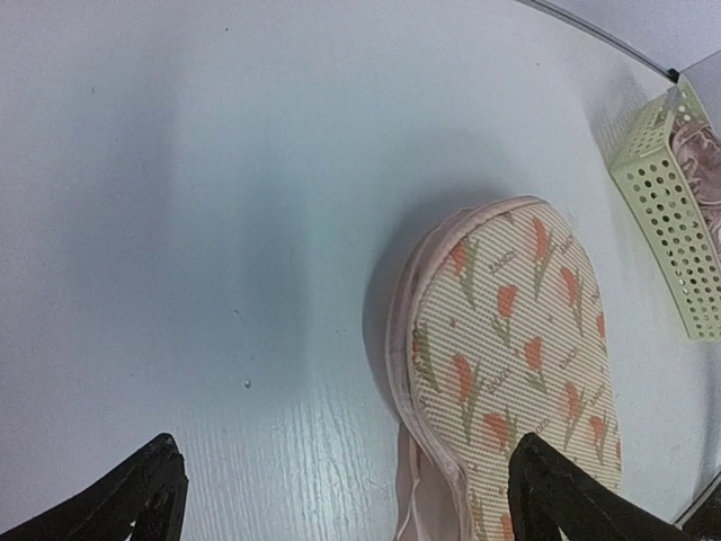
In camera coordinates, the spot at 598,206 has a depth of 32.3 cm.
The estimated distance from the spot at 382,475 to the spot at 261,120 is 24.3 cm.
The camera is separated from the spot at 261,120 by 23.6 cm.
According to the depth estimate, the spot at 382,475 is 22.2 cm from the camera.
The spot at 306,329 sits 22.4 cm from the camera.
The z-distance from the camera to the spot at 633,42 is 45.0 cm.
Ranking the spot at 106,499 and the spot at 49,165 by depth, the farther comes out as the spot at 49,165.
